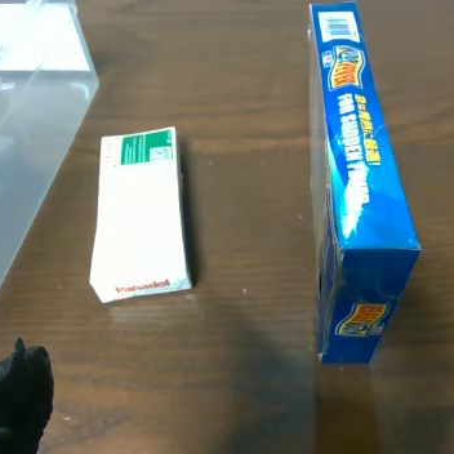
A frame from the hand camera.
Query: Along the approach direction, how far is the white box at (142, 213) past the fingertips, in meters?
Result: Approximately 0.153 m.
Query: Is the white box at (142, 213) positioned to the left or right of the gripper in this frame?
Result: Left.
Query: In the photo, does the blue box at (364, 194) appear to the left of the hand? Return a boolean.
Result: False
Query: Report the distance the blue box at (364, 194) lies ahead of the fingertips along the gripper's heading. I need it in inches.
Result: Approximately 2.4 in.
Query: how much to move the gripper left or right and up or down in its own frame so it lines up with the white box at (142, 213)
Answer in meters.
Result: 0.067 m to the left, 0.021 m down.
